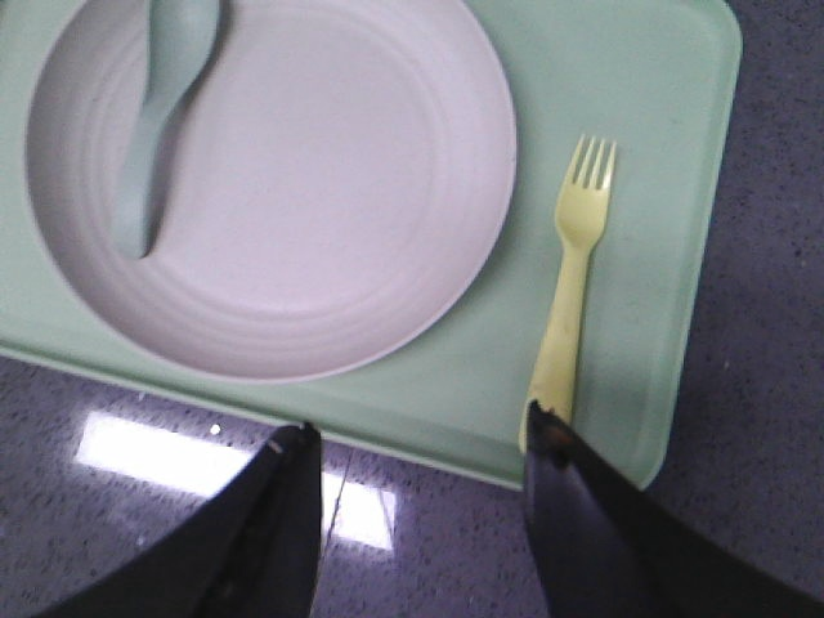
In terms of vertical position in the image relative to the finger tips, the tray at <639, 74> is further up.
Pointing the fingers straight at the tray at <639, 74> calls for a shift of 0.113 m to the right and 0.062 m up.
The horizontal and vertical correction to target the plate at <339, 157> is 0.039 m to the left and 0.023 m up.
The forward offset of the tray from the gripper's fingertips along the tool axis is 0.247 m.
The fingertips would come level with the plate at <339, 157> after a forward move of 0.225 m.
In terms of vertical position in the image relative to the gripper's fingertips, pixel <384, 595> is further down.
